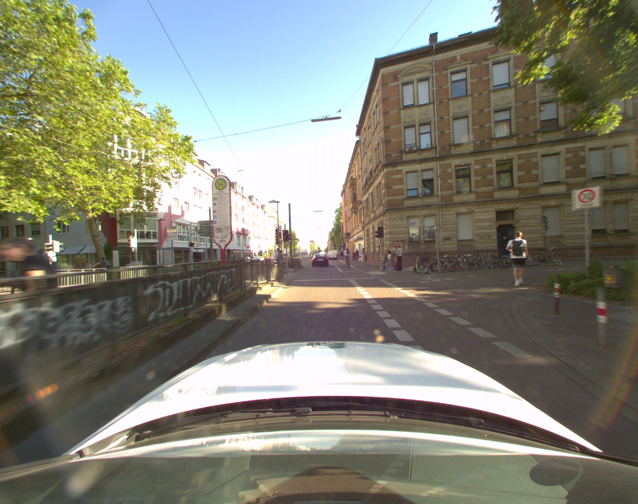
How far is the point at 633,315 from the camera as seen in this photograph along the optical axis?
4.65 m

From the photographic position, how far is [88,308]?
98.6 inches

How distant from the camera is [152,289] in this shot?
3417 millimetres

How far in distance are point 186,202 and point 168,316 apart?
35.7 metres

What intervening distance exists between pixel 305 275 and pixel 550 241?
689 inches

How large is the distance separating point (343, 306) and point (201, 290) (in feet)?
11.4

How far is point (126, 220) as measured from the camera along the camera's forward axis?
24.2 m

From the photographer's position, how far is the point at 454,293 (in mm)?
7792

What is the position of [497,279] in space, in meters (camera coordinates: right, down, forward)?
(7.36, 1.23, 10.09)

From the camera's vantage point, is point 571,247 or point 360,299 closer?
point 360,299

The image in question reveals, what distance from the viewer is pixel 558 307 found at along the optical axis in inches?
218

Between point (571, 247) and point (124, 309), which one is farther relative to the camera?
point (571, 247)

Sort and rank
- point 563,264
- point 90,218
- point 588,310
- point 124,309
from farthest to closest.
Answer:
point 90,218 > point 563,264 > point 588,310 > point 124,309

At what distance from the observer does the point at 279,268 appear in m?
12.9

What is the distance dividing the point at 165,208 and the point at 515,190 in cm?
3546

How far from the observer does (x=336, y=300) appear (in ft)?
23.3

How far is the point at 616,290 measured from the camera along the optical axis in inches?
227

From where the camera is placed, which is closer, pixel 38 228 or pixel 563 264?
pixel 563 264

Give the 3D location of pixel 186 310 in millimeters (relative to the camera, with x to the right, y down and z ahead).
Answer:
(-2400, 1034, 4196)

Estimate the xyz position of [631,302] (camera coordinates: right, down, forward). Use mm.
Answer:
(6991, 1162, 5419)

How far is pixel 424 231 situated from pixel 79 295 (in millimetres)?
20177

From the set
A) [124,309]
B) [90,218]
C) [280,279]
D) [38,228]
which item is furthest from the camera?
[38,228]

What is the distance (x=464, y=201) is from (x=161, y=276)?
20.1 m
